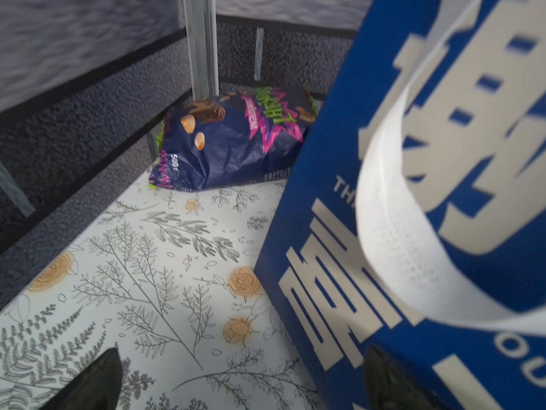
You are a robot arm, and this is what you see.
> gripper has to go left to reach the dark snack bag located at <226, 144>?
Yes.
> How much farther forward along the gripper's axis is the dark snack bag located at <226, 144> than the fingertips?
Roughly 20.9 centimeters.
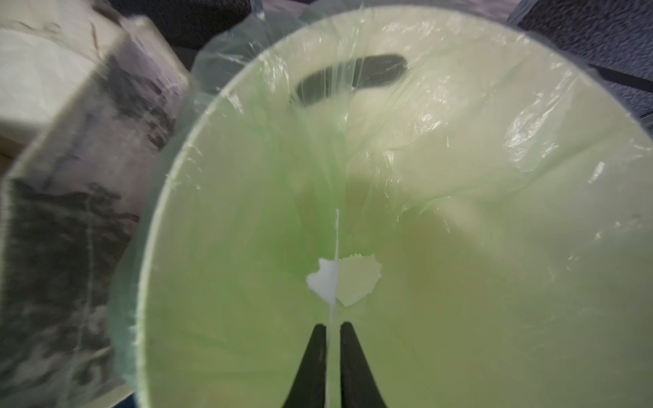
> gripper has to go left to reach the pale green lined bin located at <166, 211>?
Yes.
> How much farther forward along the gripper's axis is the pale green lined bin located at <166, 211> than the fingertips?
Roughly 1.1 centimeters.
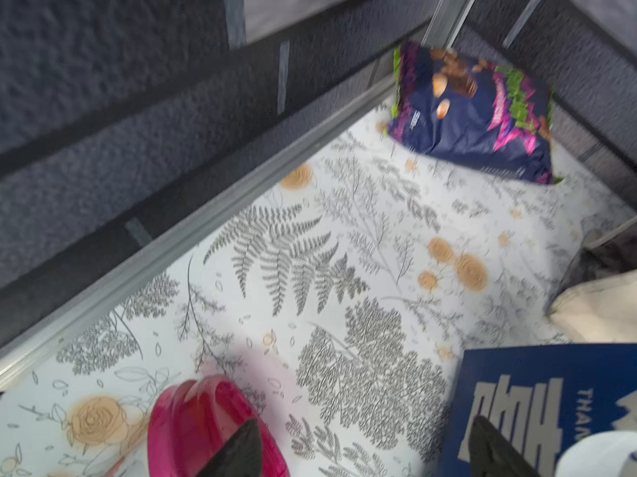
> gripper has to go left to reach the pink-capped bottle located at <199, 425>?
Yes.
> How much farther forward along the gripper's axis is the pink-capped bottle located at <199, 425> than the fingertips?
Roughly 3.4 centimeters.
